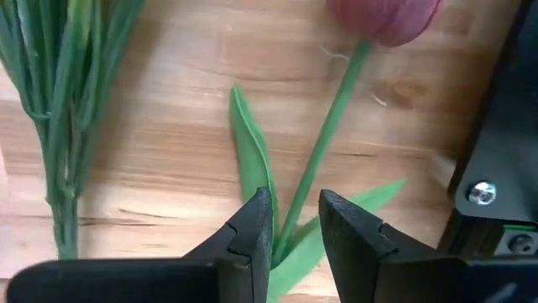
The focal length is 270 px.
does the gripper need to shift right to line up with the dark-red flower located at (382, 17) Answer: yep
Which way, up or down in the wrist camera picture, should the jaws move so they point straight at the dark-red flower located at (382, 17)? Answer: up
